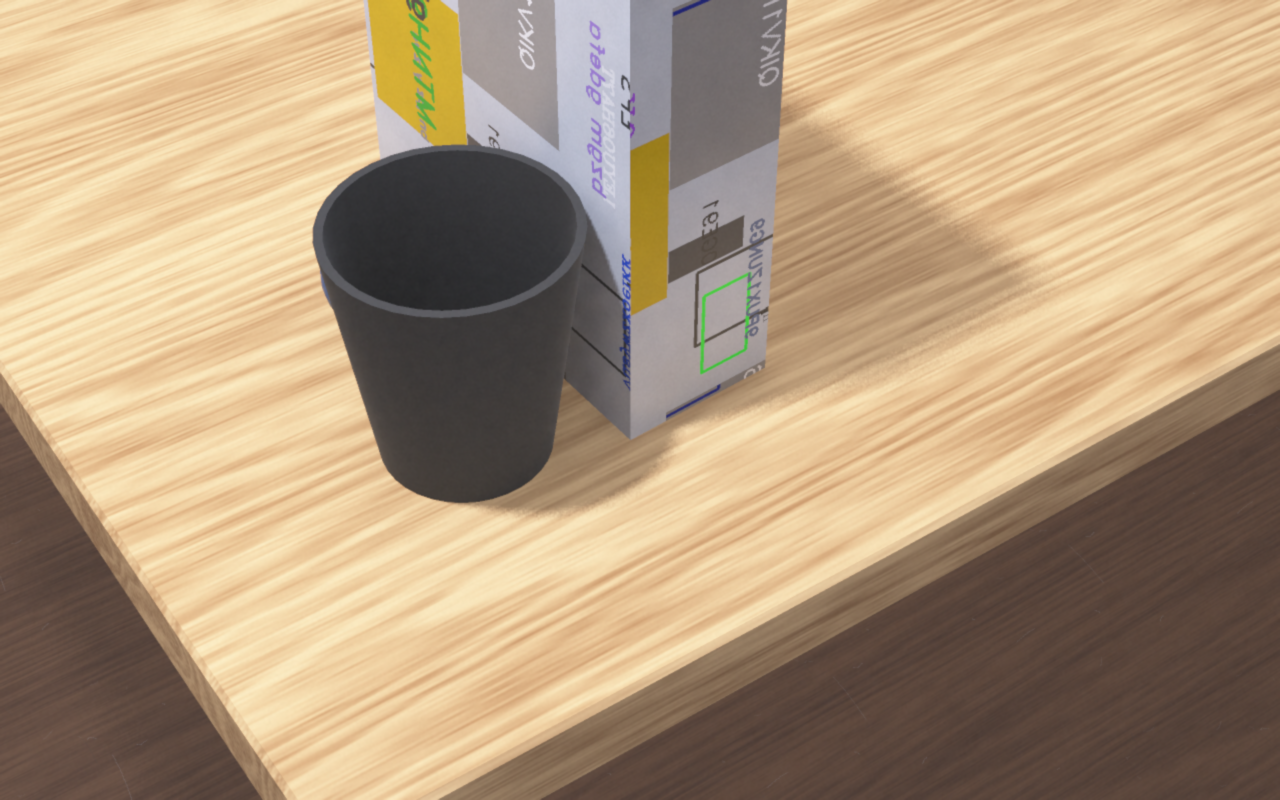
Is the cup at (466, 367) in front of the spot at pixel (881, 232), as seen from the camera? Answer yes or no.

yes

What distance is there between the spot at pixel (1047, 202) and the cup at (466, 367)? In cm, please. Roughly is fine.

27 centimetres

Give the depth of the spot at pixel (539, 387) relative to the camera. In cm, please. Roughly is fine.

62 centimetres

